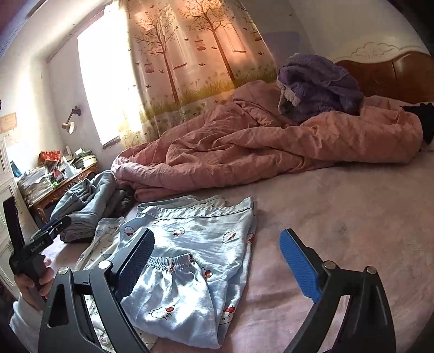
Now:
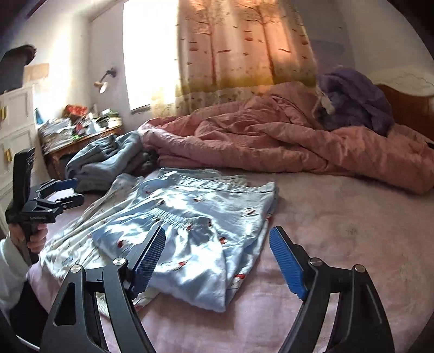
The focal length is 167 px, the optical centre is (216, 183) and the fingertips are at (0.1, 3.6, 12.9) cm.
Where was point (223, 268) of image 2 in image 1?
[210, 307]
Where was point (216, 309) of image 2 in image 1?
[211, 346]
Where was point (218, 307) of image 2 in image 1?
[213, 345]
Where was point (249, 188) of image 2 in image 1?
[227, 208]
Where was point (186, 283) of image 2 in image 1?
[177, 328]
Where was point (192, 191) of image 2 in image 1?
[171, 224]
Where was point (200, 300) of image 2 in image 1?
[195, 340]
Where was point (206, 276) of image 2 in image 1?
[194, 318]
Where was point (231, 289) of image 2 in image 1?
[223, 323]
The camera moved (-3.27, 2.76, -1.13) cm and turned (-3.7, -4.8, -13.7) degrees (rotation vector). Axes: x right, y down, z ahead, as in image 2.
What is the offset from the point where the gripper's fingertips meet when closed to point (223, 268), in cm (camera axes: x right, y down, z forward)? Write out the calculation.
Match in image 1: (210, 307)
Lens distortion: too large to triangulate
Estimated depth ≈ 16.7 cm
Right of the camera ≈ 0.8 cm
Down from the camera ≈ 9.4 cm
From the fingertips = (right, down, depth) - fingertips = (0.8, 9.4, 16.7) - (0.1, 3.6, 12.9) = (0.7, 5.8, 3.8) cm
Would the fingertips close on that exact spot? no
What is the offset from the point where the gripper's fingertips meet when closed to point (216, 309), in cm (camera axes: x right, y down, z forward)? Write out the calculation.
Match in image 1: (211, 346)
Lens distortion: too large to triangulate
Estimated depth ≈ 12.7 cm
Right of the camera ≈ 0.0 cm
Down from the camera ≈ 12.1 cm
From the fingertips = (right, down, depth) - fingertips = (0.0, 12.1, 12.7) - (0.1, 3.6, 12.9) = (-0.1, 8.5, -0.2) cm
Would the fingertips close on that exact spot? no
